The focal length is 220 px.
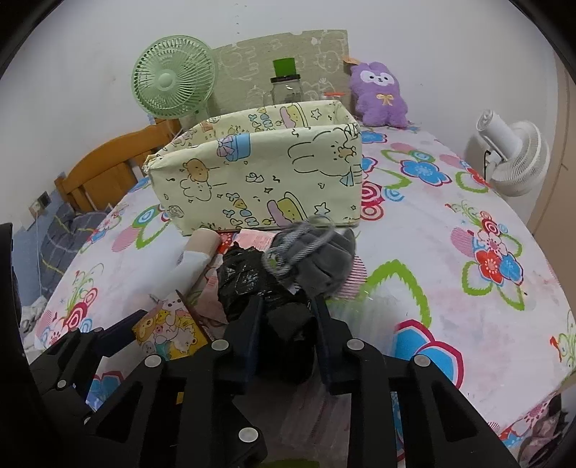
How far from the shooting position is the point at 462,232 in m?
0.173

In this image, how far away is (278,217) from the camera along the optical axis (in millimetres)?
200

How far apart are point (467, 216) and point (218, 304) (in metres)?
0.268

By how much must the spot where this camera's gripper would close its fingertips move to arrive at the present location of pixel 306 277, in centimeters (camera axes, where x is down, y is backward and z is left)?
(-1.8, -0.4, -1.1)

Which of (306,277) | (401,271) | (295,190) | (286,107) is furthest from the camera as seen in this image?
(286,107)

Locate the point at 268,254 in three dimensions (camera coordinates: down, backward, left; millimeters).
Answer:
(5, -143, 12)

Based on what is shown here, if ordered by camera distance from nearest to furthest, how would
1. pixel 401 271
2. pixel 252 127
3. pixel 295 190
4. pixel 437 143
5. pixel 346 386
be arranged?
pixel 346 386
pixel 401 271
pixel 295 190
pixel 252 127
pixel 437 143

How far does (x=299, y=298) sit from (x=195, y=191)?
13.3 centimetres

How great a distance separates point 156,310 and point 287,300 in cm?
9.4

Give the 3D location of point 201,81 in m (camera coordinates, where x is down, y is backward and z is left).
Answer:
(-0.355, -0.352, 0.183)

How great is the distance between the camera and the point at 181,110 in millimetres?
400

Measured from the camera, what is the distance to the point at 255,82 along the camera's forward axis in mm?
514

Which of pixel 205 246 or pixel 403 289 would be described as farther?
pixel 205 246

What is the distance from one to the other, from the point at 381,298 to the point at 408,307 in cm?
2.2

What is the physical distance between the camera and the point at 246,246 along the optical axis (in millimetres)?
192

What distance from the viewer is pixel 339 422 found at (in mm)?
92

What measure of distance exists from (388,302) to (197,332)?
0.427ft

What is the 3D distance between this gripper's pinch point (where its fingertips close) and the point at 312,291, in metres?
0.019

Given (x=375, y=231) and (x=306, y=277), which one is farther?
(x=375, y=231)

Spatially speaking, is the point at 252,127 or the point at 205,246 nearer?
the point at 205,246

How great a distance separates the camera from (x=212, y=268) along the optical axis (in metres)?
0.195

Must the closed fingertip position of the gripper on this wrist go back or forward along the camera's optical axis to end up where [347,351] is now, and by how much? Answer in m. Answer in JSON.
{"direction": "back", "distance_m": 0.056}

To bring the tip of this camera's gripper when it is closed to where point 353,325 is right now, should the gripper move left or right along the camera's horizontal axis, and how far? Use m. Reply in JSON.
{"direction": "right", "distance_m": 0.044}

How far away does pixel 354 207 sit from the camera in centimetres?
18.4

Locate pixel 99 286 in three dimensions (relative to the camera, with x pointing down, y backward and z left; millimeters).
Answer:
(50, -201, 233)

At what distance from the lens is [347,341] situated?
7.8 centimetres
